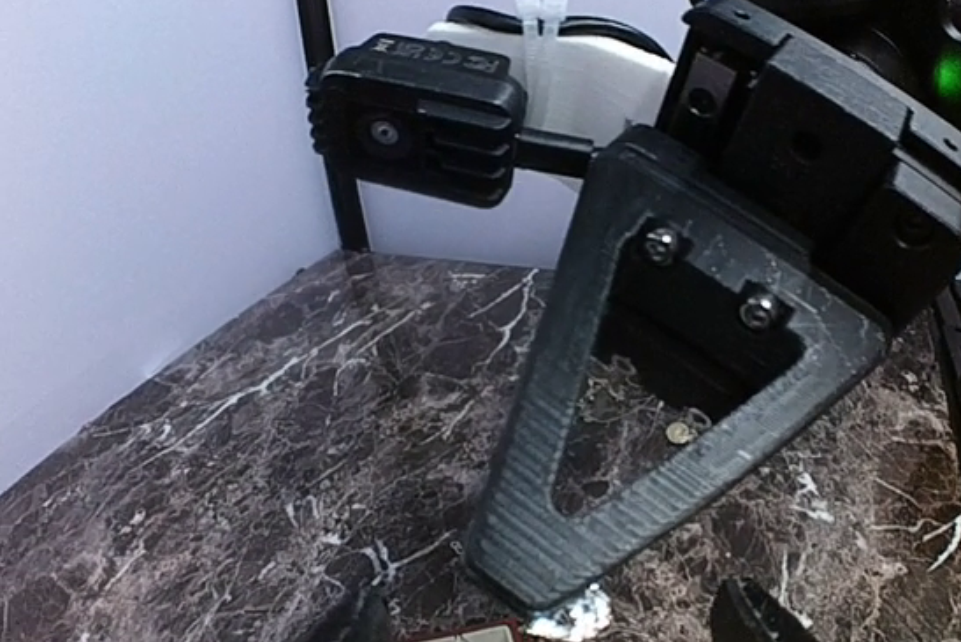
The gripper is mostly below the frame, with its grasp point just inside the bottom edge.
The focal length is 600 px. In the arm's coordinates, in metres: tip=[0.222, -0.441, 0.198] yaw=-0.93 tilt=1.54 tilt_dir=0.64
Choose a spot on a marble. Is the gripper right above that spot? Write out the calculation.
Marble: pixel (303, 459)
Where the gripper would land: (555, 616)
Gap right in the picture ≈ -0.194 m
Gap up in the picture ≈ 0.255 m
Picture right, in the arm's axes = (cos(yaw), sin(yaw)) = (cos(-0.93), sin(-0.93)) = (0.598, -0.802)
Picture up, in the arm's axes = (-sin(yaw), cos(yaw)) = (0.802, 0.598)
Move = gap right · picture right + gap up · picture up = -0.194 · (0.598, -0.802) + 0.255 · (0.802, 0.598) = (0.088, 0.308) m
Goal = tip + move = (0.222, -0.441) + (0.088, 0.308) = (0.310, -0.133) m
Length of the move = √(0.088² + 0.308²) = 0.320 m
Lined up (within 0.02 m)? 0.320 ≥ 0.02, so no
